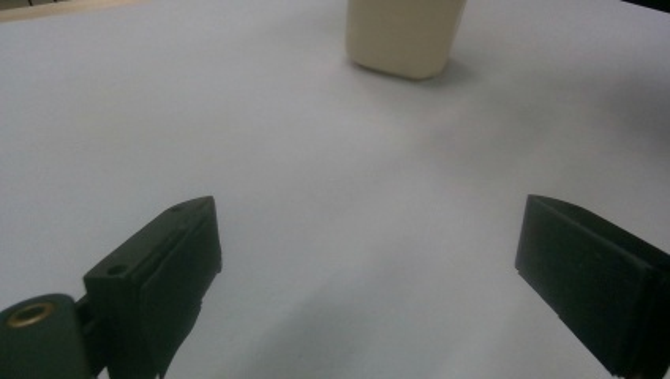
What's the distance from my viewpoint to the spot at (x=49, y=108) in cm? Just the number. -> 21.9
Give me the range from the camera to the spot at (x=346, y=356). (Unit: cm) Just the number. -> 13.1
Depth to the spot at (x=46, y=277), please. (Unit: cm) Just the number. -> 14.4
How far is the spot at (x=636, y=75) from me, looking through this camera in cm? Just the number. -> 30.9
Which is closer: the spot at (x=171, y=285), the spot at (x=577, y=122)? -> spot at (x=171, y=285)
